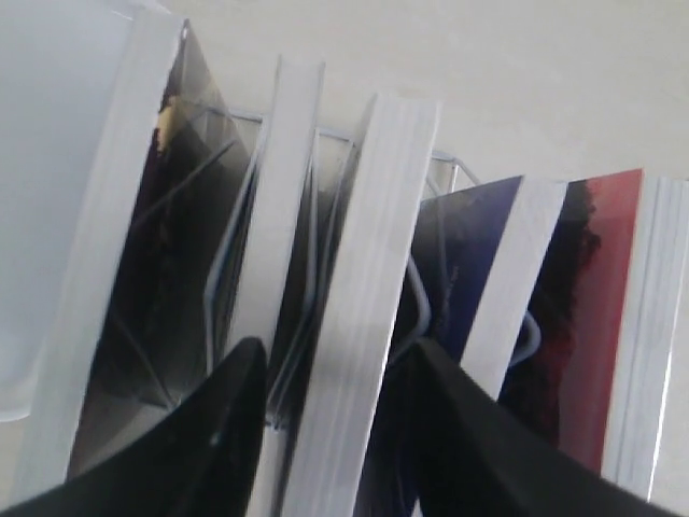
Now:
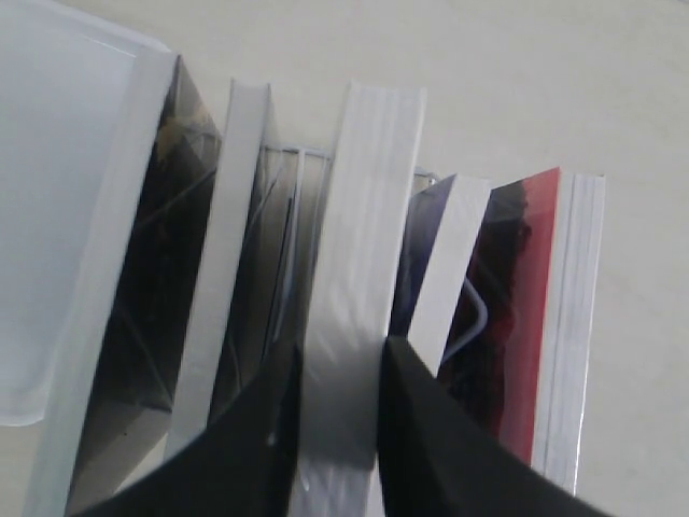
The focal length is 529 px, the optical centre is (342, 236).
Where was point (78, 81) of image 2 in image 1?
[67, 46]
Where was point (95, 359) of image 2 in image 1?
[81, 396]
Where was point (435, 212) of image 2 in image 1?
[491, 219]
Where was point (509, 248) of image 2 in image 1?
[568, 258]
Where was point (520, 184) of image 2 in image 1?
[583, 185]
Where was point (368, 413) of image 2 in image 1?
on the gripper
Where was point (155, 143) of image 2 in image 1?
[156, 130]
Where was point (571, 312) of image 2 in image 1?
[649, 342]
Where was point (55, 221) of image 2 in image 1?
[42, 201]
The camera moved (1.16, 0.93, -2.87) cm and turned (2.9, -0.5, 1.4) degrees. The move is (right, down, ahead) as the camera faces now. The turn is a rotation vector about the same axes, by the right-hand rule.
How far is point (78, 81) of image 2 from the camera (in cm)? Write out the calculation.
In image 1: (67, 46)
Lens distortion: small
Corrected for the turn = (67, 46) rotated by (-2.9, 0.5, -1.4) degrees = (73, 83)
Parallax in x = 73 − 78 = -5 px, too small to triangulate
Depth by eye ≈ 35.5 cm
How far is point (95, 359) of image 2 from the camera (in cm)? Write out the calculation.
In image 1: (81, 396)
Lens distortion: small
Corrected for the turn = (81, 396) rotated by (-2.9, 0.5, -1.4) degrees = (87, 431)
Parallax in y = 431 − 359 = 72 px
Pixels from centre = 431 − 236 = 195 px
Depth = (focal length × move down − pixels from centre × move ahead) / parallax = (529 × 0.93 − 195 × (-2.87)) / 72 = (491.97 − (-559.65)) / 72 = 1051.62 / 72 = 14.6 cm
